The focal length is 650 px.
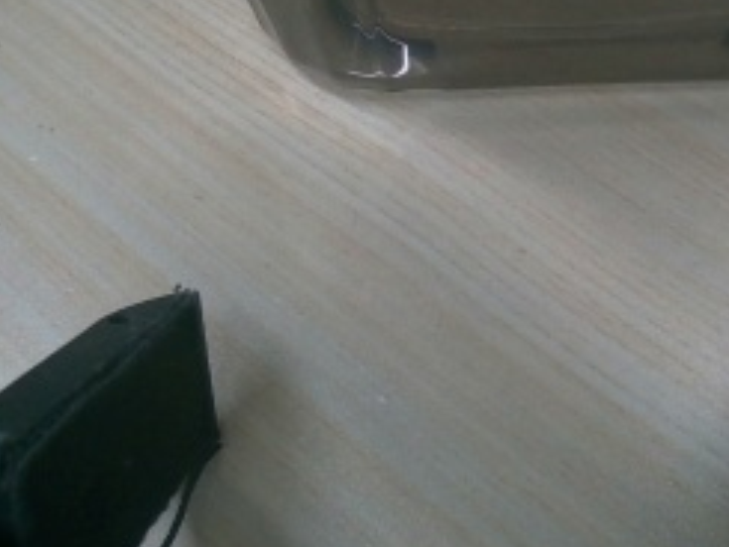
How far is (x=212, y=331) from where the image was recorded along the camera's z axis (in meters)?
0.111

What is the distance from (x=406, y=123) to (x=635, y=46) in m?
0.049

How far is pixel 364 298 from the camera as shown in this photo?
109 millimetres

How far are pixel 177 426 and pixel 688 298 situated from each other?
0.079 meters

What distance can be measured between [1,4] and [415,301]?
0.116m

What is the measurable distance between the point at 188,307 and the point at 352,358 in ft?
0.100

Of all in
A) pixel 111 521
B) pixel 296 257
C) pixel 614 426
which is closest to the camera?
pixel 111 521

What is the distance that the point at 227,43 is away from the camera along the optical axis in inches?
5.50

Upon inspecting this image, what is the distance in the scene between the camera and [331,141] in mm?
125

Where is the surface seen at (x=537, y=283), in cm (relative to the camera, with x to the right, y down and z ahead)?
(2.9, 0.2, 10.6)

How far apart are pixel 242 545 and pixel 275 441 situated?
0.049 feet

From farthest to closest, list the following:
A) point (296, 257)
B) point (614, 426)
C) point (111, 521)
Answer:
point (296, 257), point (614, 426), point (111, 521)

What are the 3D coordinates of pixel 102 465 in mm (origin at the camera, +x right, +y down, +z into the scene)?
(-25, 19, 68)

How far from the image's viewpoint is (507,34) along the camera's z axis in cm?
12.9

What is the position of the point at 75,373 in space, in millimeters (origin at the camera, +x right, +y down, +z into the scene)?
(-28, 10, 69)

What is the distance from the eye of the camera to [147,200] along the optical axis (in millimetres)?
124

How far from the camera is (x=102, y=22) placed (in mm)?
147

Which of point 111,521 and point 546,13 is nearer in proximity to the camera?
point 111,521

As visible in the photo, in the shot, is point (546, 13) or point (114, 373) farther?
point (546, 13)

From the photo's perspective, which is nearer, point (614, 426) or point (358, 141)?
point (614, 426)

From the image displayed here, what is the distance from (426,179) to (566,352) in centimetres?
4.0

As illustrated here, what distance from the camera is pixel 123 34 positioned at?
0.144 meters

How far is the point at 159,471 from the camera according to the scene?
0.254 ft
